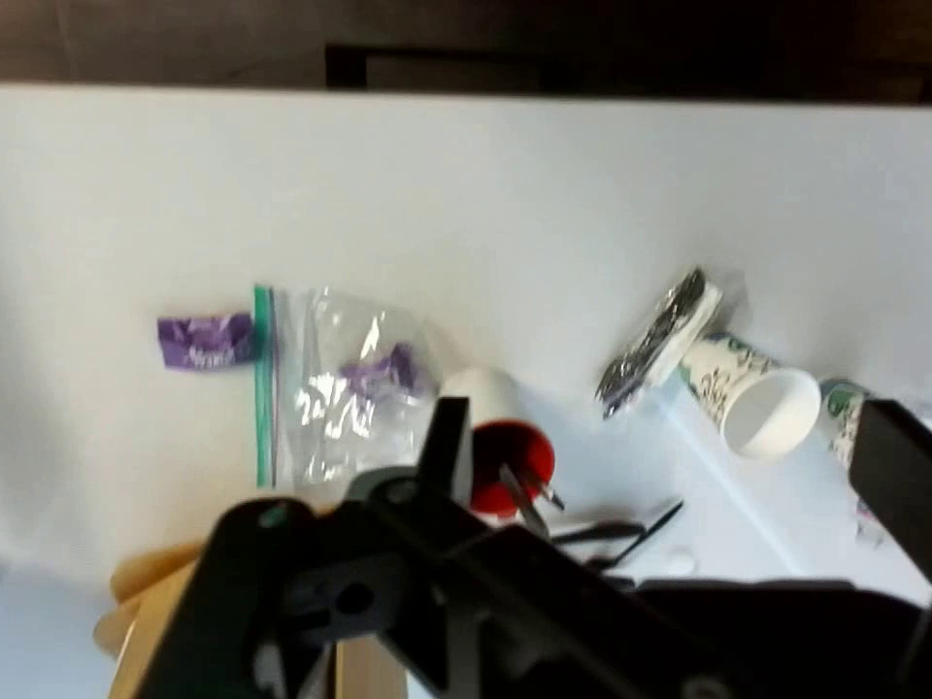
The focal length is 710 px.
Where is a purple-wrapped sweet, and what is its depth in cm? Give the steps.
Pixel: (207, 343)
Edge pixels: (161, 346), (253, 339)
Size in pixels = √((253 − 161)² + (346 − 339)²) = 92 px
True size ≈ 6.8 cm
Depth = focal length × true size / size in pixels = 710 × 6.8 / 92 = 52.5 cm
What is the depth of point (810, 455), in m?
0.75
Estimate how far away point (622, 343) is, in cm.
64.3
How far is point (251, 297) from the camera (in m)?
0.55
